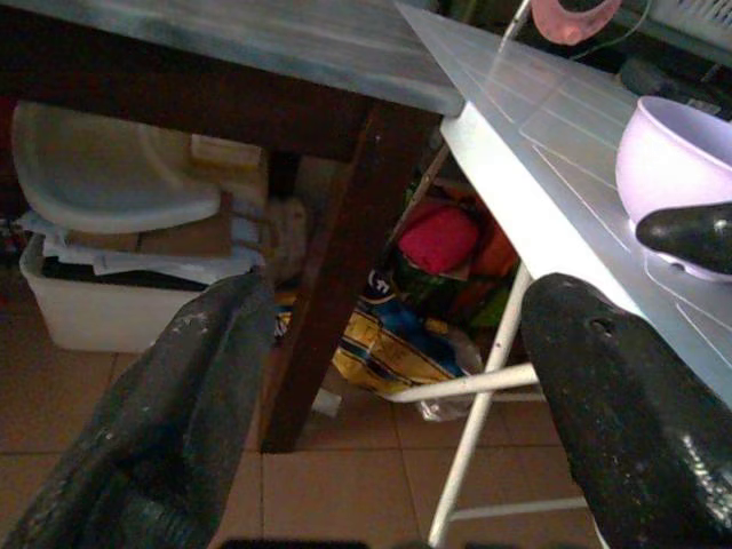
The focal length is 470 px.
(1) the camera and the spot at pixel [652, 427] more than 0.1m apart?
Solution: No.
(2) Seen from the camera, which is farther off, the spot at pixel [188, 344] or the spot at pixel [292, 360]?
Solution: The spot at pixel [292, 360].
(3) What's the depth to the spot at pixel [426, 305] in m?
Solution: Approx. 1.048m.
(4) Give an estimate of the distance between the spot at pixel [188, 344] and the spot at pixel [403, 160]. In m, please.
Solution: Approx. 0.399m.
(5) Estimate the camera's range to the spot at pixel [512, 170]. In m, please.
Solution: Approx. 0.321m.
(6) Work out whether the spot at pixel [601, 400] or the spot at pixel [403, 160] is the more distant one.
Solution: The spot at pixel [403, 160].
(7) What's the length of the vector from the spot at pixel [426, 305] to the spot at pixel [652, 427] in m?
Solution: Approx. 0.992m.
